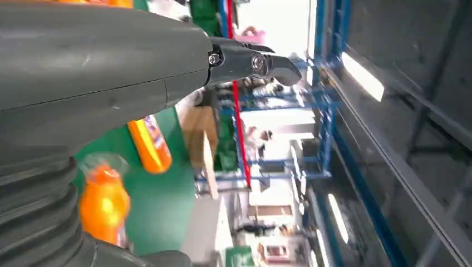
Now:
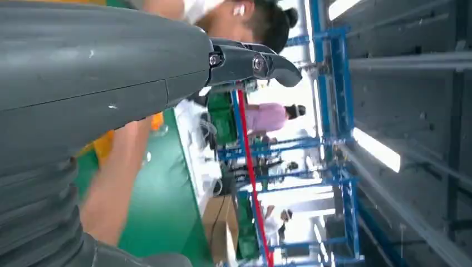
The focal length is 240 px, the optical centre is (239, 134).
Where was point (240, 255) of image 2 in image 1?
[220, 166]
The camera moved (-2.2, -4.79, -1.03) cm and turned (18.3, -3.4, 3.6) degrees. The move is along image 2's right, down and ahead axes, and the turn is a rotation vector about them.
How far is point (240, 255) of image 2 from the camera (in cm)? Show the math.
In image 1: (220, 166)
Lens distortion: small
Without the rotation = (220, 166) rotated by (-18.3, 3.4, -3.6) degrees = (238, 251)
Shift in y = 251 − 255 = -4 px, too small to triangulate
Depth ≈ 248.1 cm
